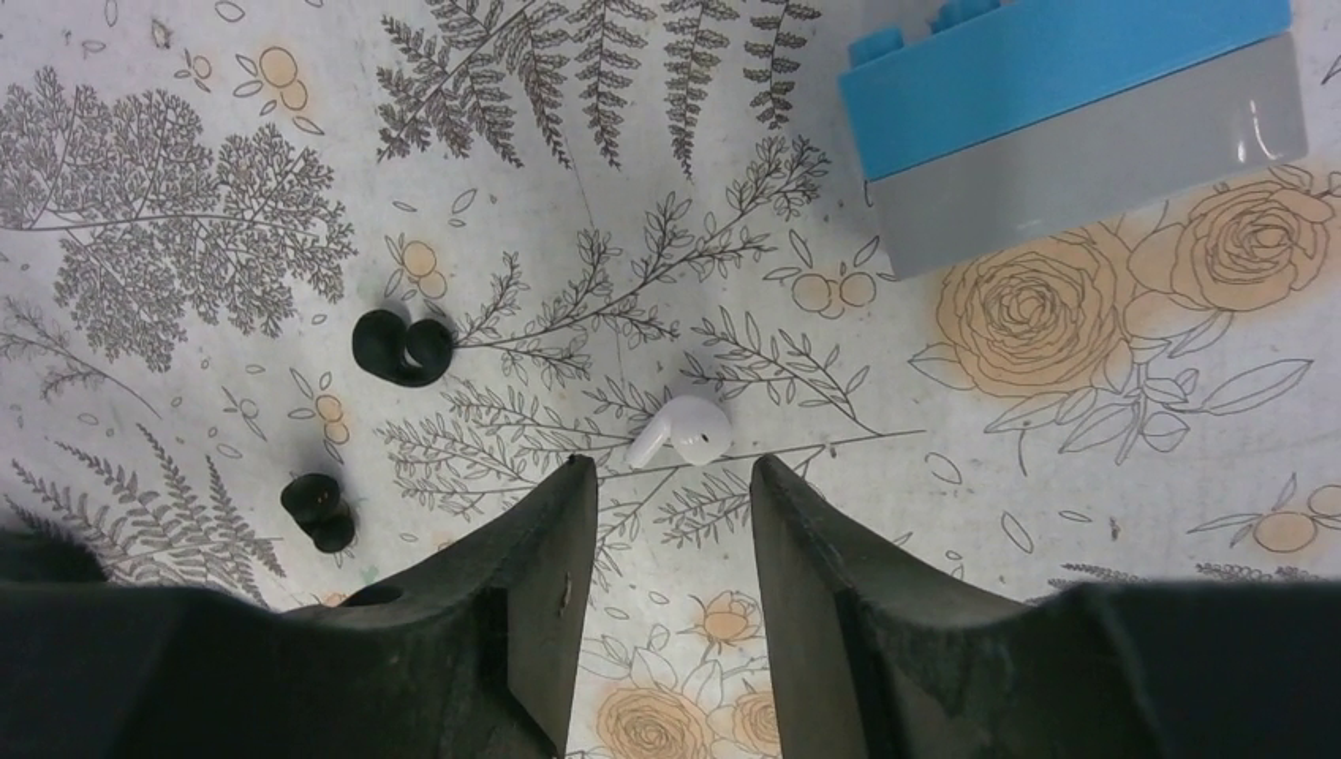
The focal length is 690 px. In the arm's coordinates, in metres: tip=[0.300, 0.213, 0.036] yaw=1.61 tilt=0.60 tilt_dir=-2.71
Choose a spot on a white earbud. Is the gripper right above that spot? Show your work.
White earbud: at (691, 426)
Where the gripper would land: (706, 418)
Gap right in the picture ≈ -0.003 m
Gap up in the picture ≈ -0.003 m
Picture right, in the arm's axes = (cos(yaw), sin(yaw)) = (cos(1.61), sin(1.61)) = (-0.039, 0.999)
Picture up, in the arm's axes = (-sin(yaw), cos(yaw)) = (-0.999, -0.039)
Move = gap right × picture right + gap up × picture up = -0.003 × (-0.039, 0.999) + (-0.003) × (-0.999, -0.039) = (0.003, -0.003) m
Goal = tip + move = (0.300, 0.213) + (0.003, -0.003) = (0.303, 0.210) m
Length of the move = √(0.003² + (-0.003)²) = 0.004 m
Lined up (within 0.02 m)? 0.004 < 0.02, so yes
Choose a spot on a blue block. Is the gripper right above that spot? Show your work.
Blue block: at (1031, 59)
Where the gripper would land: (706, 418)
Gap right in the picture ≈ 0.061 m
Gap up in the picture ≈ 0.080 m
Picture right, in the arm's axes = (cos(yaw), sin(yaw)) = (cos(1.61), sin(1.61)) = (-0.039, 0.999)
Picture up, in the arm's axes = (-sin(yaw), cos(yaw)) = (-0.999, -0.039)
Move = gap right × picture right + gap up × picture up = 0.061 × (-0.039, 0.999) + 0.080 × (-0.999, -0.039) = (-0.082, 0.058) m
Goal = tip + move = (0.300, 0.213) + (-0.082, 0.058) = (0.218, 0.271) m
Length of the move = √((-0.082)² + 0.058²) = 0.100 m
Lined up (within 0.02 m)? 0.100 ≥ 0.02, so no
